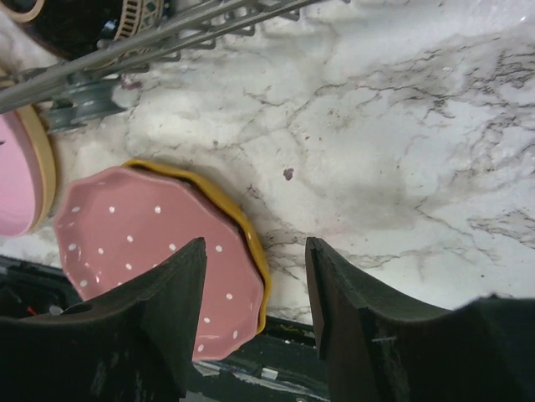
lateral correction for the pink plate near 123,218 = Left.
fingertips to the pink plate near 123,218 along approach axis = 0.088 metres.
